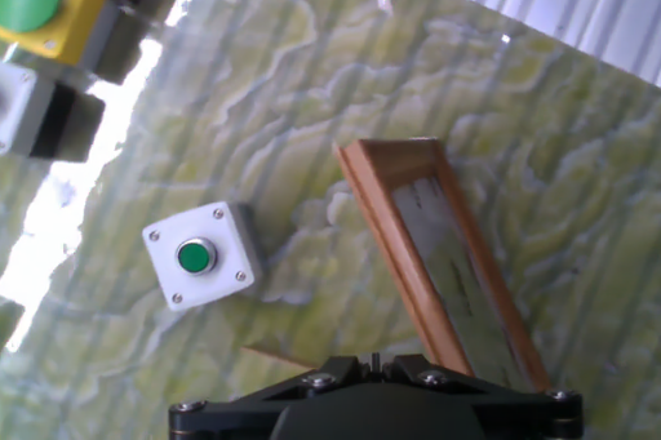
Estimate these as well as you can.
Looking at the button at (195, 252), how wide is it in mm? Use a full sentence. For the button at (195, 252), the width is 29 millimetres.
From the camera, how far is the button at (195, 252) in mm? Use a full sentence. From the viewpoint of this photo, the button at (195, 252) is 448 millimetres away.
